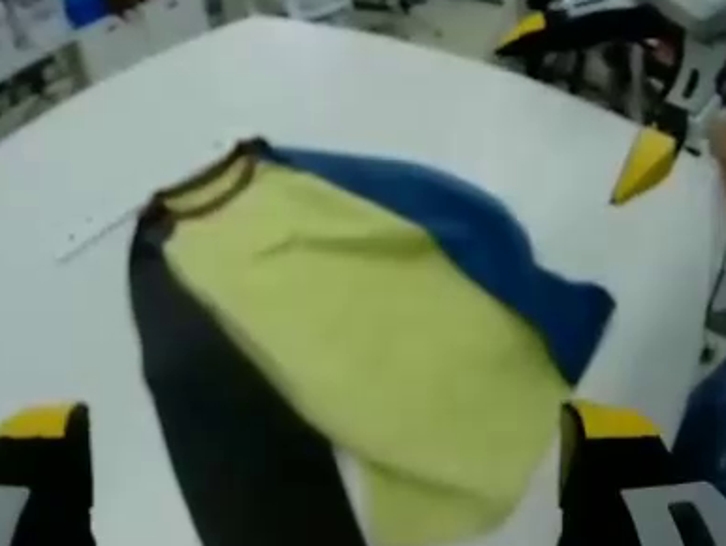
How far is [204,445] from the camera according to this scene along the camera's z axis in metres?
0.243

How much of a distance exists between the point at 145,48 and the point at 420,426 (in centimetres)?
235.2

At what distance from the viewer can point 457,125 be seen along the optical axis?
0.501m

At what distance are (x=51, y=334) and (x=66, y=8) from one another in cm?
226.1

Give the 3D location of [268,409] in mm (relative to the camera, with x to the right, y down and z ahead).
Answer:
(-63, 95, 260)

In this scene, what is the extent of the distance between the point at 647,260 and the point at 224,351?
1.345 feet

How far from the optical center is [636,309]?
30.5 centimetres

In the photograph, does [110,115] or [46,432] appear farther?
[110,115]

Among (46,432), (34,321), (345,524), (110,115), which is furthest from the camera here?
(110,115)

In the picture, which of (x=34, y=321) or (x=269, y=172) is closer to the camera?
(x=34, y=321)

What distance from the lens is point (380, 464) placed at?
0.771 feet

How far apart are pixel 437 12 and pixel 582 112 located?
3.846 m

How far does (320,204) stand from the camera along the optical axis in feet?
1.280

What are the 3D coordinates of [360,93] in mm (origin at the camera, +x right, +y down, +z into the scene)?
(0, -274, 569)

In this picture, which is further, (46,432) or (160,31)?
(160,31)

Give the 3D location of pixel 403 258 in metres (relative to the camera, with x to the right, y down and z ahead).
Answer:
(0.035, -0.012, 0.345)

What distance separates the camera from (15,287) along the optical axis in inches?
13.17

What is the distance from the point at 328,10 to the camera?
1.979 meters

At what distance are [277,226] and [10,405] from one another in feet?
1.059

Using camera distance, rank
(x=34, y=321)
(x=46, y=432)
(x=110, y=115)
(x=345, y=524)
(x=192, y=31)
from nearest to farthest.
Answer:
(x=46, y=432) < (x=345, y=524) < (x=34, y=321) < (x=110, y=115) < (x=192, y=31)

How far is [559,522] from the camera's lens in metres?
0.204

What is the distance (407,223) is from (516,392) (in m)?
0.170

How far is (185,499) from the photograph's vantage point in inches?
8.61
